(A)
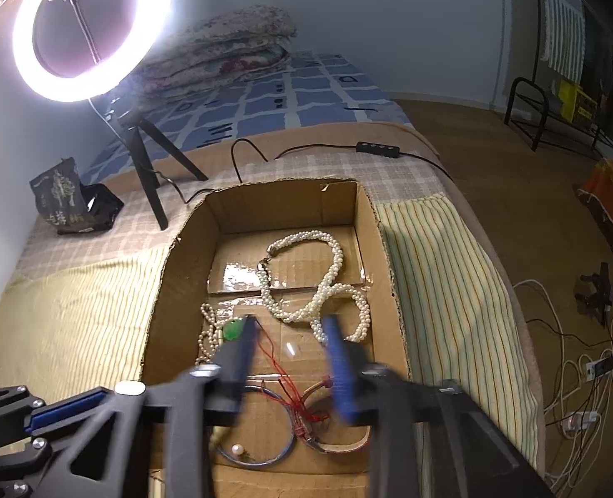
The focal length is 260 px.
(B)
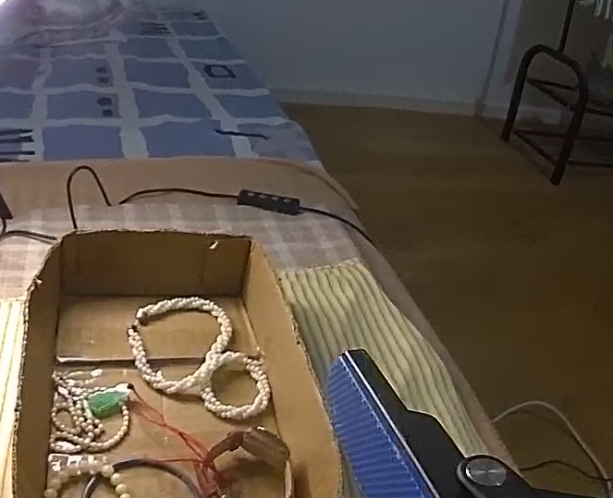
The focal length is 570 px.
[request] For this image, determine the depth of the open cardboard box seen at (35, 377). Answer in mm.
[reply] 324
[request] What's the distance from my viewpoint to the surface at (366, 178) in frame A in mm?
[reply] 337
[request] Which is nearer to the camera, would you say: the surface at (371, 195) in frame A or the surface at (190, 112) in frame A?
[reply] surface at (371, 195) in frame A
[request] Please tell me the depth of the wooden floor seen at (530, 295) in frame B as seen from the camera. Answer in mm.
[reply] 1223
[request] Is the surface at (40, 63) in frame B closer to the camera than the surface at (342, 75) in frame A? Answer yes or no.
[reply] No
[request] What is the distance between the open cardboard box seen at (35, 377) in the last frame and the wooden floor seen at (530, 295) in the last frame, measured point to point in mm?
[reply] 1128
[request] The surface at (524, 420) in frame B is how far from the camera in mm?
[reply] 898
